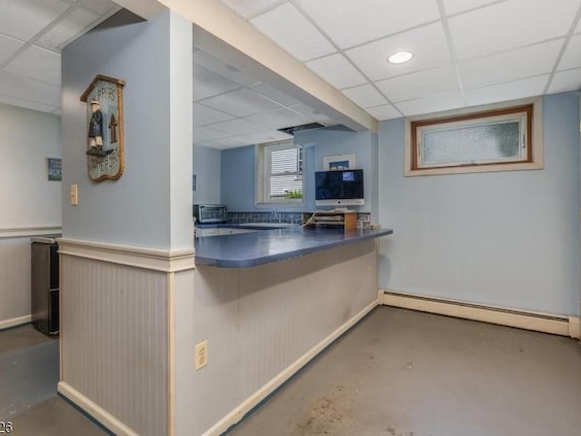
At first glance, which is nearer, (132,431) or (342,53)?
(132,431)

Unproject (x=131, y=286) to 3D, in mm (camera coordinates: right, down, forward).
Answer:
(-822, 351, 1640)

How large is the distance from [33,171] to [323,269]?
11.1 feet

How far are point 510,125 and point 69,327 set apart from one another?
14.3ft

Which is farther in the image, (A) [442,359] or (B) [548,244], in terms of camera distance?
(B) [548,244]

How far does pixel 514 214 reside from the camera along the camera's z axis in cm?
336

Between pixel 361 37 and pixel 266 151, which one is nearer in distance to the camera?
pixel 361 37

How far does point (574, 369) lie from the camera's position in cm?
248

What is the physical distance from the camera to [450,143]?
3740 millimetres

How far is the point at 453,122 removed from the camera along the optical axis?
3.68m

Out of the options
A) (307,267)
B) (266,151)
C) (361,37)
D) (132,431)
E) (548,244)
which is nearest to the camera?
(132,431)

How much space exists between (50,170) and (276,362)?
3424 millimetres

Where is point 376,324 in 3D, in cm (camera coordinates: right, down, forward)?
(93, 114, 346)

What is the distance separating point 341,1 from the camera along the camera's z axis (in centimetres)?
177

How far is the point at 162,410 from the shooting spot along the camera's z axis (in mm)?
1510

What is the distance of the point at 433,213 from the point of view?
380cm

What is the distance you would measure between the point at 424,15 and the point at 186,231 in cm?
184

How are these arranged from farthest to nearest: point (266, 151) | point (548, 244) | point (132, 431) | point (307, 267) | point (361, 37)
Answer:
1. point (266, 151)
2. point (548, 244)
3. point (307, 267)
4. point (361, 37)
5. point (132, 431)

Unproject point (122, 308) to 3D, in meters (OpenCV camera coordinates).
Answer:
(-0.90, 0.48, 1.70)

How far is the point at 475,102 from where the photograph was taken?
3.40 meters

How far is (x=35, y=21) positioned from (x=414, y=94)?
9.90ft

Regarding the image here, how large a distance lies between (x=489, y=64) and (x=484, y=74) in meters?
0.20

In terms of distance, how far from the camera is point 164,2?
4.84ft
